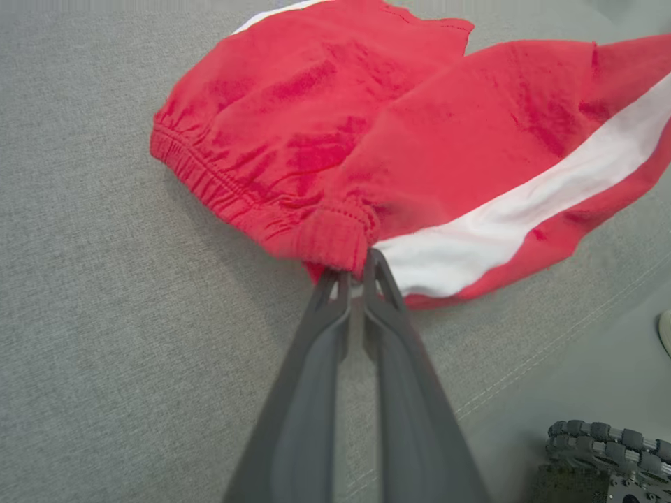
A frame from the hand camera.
The nearer to the camera, of pixel [151, 40] and pixel [33, 135], is pixel [33, 135].
The picture puts pixel [647, 230] at a depth of 11.7 inches.
The z-distance from the camera to pixel [217, 297] is 7.7 inches.
Weighing pixel [31, 409] against pixel [72, 149] for camera distance, the nearer is pixel [31, 409].
The distance between the lens and pixel [28, 317] is 6.9 inches.
In the real scene, pixel [217, 297] and pixel [28, 317] are separated by 3.7 inches, point to point.
